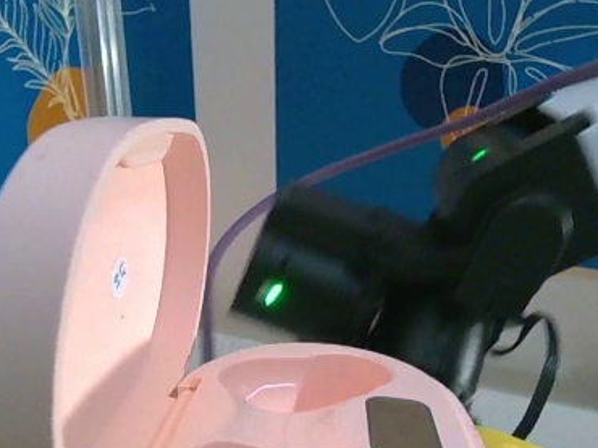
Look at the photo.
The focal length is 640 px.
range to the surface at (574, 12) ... 61.0 centimetres
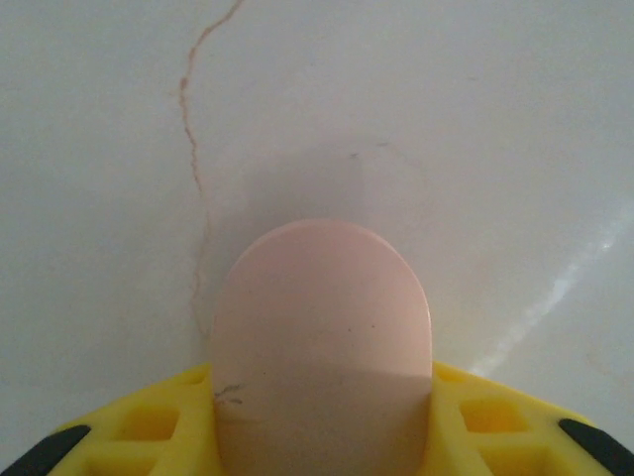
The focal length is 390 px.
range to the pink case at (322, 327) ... 6.7 centimetres
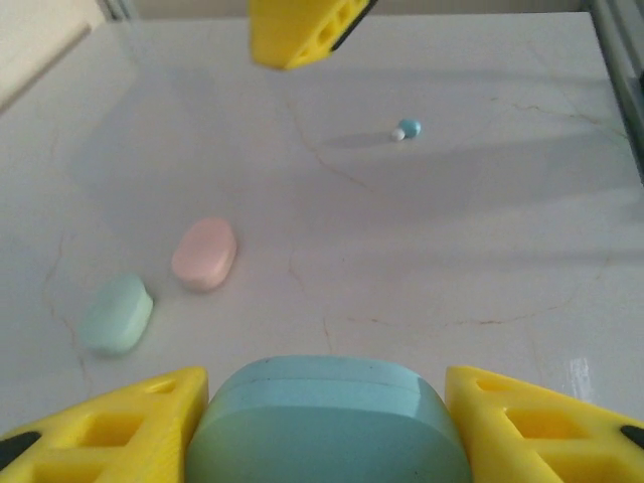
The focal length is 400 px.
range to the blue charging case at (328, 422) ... 7.2 centimetres
